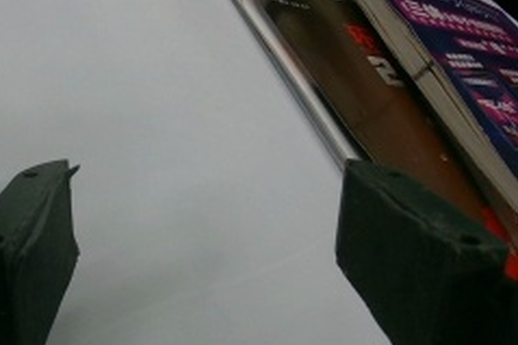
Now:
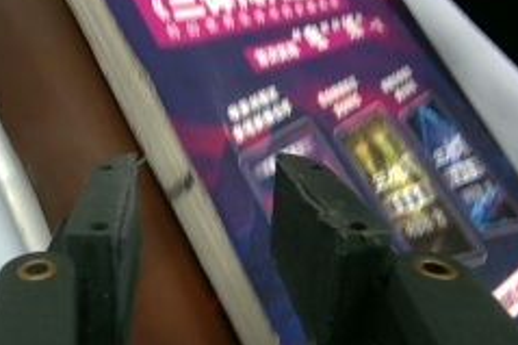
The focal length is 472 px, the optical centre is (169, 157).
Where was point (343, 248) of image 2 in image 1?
on the gripper
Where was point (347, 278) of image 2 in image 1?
on the gripper
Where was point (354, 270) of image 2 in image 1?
on the gripper
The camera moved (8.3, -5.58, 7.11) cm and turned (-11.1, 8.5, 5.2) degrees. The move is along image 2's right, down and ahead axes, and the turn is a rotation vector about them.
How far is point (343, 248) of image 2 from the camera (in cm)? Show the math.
In image 1: it moves with the camera, so can't triangulate
Depth ≈ 7.0 cm
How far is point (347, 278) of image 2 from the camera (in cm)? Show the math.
In image 1: it moves with the camera, so can't triangulate
Depth ≈ 7.1 cm
